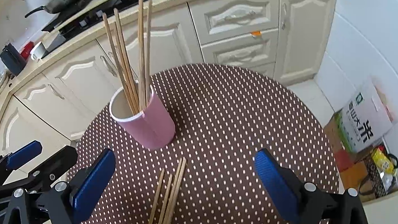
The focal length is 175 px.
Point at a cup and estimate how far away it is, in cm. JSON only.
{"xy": [149, 124], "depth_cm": 26.1}
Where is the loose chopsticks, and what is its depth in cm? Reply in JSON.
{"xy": [167, 218], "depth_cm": 23.3}
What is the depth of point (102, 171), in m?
0.090
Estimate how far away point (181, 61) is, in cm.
80.4
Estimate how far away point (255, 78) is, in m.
0.354
